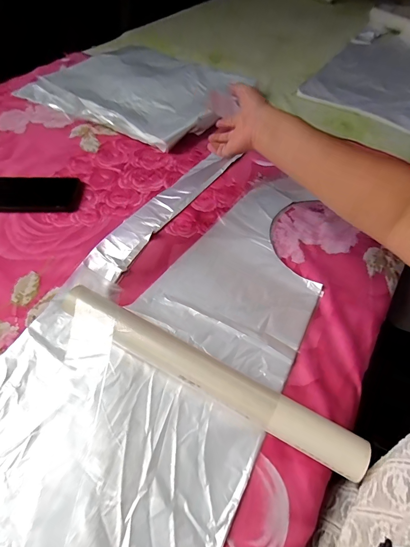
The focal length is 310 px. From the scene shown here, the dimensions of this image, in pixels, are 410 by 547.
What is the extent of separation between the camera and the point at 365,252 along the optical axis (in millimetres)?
478

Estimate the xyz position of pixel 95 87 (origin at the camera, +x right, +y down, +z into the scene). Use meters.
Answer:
(-0.247, -0.419, 0.705)

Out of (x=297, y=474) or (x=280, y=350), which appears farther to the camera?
(x=280, y=350)

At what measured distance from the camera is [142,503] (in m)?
0.291

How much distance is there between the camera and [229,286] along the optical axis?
436 millimetres

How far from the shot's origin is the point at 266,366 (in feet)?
1.208

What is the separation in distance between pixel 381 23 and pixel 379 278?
1.055 metres

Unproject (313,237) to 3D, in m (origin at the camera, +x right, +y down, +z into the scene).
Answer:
(0.172, -0.057, 0.495)

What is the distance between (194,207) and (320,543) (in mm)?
451

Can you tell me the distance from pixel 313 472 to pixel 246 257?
0.899ft

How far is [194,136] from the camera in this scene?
0.634 metres

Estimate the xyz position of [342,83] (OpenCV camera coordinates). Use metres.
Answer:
(0.333, -0.459, 0.759)

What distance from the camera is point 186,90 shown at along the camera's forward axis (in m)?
0.691

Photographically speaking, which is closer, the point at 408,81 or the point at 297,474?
the point at 297,474

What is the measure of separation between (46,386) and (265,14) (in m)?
1.406

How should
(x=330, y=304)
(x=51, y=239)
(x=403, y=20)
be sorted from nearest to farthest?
(x=330, y=304), (x=51, y=239), (x=403, y=20)

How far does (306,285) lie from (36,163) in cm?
51.1

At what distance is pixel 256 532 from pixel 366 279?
0.336 m

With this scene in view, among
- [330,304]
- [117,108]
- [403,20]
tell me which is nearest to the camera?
[330,304]

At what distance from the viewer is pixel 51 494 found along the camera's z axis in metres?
0.289

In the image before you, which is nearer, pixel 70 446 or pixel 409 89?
pixel 70 446

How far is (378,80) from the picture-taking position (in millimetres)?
755

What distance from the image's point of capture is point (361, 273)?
457 millimetres
